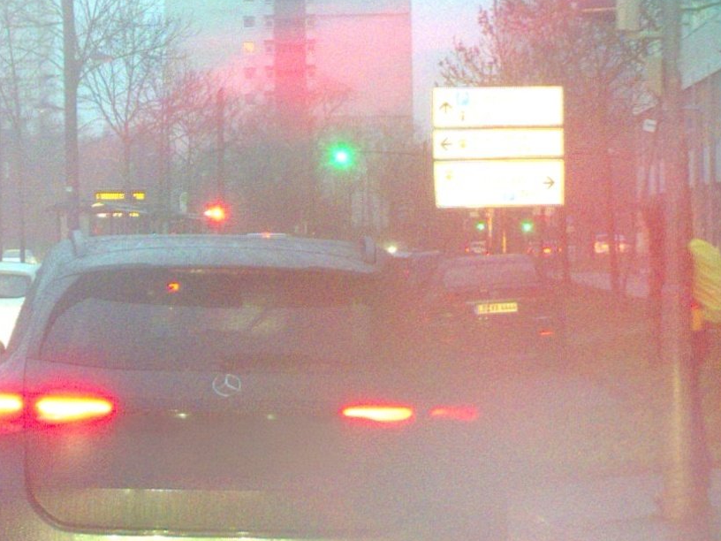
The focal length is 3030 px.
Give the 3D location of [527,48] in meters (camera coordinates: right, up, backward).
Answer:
(3.50, 4.65, -63.89)

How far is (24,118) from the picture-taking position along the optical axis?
352 inches

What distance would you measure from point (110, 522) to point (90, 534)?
0.07 meters

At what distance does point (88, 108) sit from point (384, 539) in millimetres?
1544

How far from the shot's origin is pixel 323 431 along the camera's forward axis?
29.6 ft

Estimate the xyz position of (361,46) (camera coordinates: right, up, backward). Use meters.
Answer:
(0.02, 4.69, -63.94)

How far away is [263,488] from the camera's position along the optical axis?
354 inches

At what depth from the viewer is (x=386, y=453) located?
29.6 ft

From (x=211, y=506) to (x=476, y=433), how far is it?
82cm

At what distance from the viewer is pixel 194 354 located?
29.5 ft

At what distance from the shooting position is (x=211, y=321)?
9001mm

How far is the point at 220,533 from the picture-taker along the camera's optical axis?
897 centimetres

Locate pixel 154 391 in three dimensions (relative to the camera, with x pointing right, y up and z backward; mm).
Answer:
(-610, -354, -8935)

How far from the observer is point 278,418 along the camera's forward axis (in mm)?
9011

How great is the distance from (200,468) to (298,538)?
364 mm

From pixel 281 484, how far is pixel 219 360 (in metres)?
0.41

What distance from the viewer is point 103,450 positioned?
901cm
